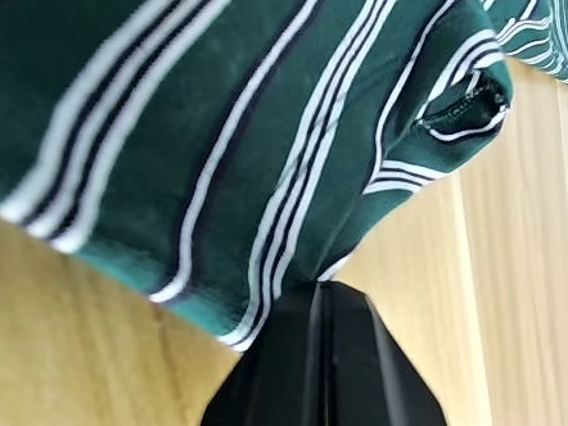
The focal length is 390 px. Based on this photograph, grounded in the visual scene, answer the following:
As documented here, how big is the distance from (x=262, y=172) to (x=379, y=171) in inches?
1.48

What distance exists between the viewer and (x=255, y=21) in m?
0.093

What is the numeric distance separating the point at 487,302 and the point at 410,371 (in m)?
0.140

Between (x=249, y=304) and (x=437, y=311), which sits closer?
(x=249, y=304)

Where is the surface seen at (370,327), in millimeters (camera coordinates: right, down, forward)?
(16, 21, 69)

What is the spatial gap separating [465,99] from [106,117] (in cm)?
10.5

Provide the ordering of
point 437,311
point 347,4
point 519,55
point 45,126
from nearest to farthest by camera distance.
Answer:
point 45,126, point 347,4, point 437,311, point 519,55

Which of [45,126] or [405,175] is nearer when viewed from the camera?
[45,126]

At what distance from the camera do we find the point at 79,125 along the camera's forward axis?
0.259 ft

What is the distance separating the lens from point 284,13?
9.6 cm

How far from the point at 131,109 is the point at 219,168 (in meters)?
0.021

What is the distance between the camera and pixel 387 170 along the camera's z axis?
0.114 metres

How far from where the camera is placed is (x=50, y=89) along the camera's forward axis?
0.077m

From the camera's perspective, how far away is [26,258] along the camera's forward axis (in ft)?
0.258

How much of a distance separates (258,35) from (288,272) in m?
0.054

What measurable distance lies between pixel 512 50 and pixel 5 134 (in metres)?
0.205

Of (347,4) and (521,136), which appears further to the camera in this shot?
(521,136)

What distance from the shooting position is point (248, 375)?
0.062 m

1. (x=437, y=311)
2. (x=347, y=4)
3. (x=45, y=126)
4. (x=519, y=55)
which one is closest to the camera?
(x=45, y=126)

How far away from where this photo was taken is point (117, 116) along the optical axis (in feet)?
0.268

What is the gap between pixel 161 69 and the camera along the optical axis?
3.36 inches

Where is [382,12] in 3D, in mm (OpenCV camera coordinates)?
(27, -55, 115)

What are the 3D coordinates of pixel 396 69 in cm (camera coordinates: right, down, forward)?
(3.3, -4.1, 11.9)
